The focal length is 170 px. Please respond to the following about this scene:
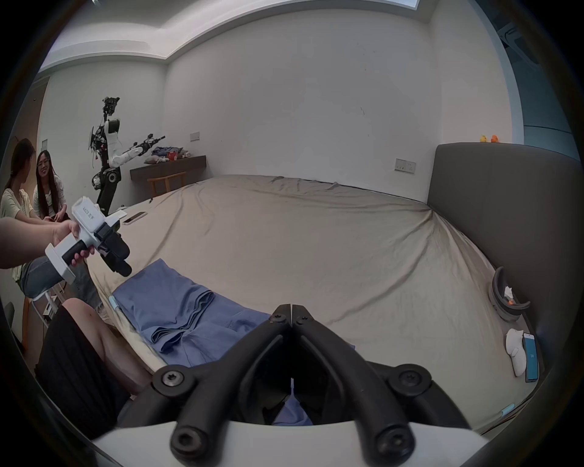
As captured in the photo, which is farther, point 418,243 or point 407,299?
point 418,243

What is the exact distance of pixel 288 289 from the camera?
1.114 ft

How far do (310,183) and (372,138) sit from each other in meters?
0.618

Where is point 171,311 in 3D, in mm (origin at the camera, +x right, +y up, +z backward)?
(-224, -144, -249)

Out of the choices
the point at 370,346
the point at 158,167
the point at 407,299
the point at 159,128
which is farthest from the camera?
the point at 159,128

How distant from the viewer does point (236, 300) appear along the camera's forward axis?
0.305 metres

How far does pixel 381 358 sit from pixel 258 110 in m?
1.766

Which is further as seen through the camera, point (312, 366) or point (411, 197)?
point (411, 197)

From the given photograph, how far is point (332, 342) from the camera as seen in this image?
0.065m

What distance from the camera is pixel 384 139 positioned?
107.7 cm

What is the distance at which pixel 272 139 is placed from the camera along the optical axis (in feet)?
4.532

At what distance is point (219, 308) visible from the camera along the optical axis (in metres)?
0.270

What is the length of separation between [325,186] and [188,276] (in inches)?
43.18

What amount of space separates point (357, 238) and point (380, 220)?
23.9 centimetres

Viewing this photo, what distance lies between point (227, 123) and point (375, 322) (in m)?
1.902

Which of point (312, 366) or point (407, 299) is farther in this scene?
point (407, 299)

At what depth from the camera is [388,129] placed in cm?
103.1

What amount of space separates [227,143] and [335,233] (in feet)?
5.127

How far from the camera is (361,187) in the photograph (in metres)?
1.305

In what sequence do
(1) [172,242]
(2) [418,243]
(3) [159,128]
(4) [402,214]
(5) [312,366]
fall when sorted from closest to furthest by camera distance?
(5) [312,366], (1) [172,242], (2) [418,243], (4) [402,214], (3) [159,128]

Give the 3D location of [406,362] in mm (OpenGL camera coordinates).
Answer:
(181, -204, -183)

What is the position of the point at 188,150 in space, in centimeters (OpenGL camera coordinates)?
(-129.1, 104.2, -173.2)

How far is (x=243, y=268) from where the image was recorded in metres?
0.393
